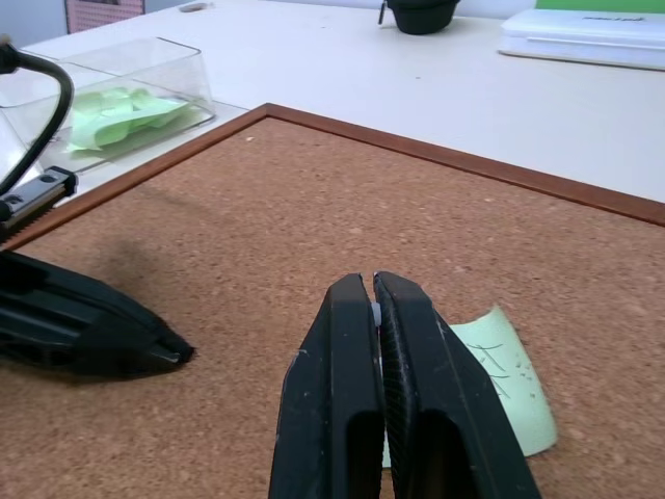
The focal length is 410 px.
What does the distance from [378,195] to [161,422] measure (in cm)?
15.2

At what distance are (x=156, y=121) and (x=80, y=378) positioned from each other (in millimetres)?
239

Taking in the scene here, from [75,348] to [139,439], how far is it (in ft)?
0.121

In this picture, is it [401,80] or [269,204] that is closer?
[269,204]

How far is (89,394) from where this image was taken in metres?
0.145

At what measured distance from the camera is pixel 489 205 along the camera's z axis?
21.4cm

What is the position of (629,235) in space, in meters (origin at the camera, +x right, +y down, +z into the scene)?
(0.140, -0.006, 0.188)

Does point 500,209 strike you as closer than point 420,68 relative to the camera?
Yes

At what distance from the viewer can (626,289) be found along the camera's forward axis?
164 mm

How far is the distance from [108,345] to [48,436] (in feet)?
0.113

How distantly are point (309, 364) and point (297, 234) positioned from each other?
0.142m

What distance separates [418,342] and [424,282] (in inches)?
4.25

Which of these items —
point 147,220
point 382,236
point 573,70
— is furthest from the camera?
point 573,70

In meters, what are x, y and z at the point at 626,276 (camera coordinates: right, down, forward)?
(0.124, 0.011, 0.169)

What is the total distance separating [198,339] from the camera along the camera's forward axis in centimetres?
16.0

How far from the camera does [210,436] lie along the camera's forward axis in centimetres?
13.0

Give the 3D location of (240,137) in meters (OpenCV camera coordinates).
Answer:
(-0.064, -0.081, 0.298)

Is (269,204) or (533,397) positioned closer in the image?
(533,397)

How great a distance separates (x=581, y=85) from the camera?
34.9 centimetres

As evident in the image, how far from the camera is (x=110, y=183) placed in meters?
0.255

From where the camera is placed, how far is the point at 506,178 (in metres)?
0.229

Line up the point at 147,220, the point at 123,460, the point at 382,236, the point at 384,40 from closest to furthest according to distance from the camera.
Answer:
the point at 123,460 < the point at 382,236 < the point at 147,220 < the point at 384,40

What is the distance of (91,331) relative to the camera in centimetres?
13.8
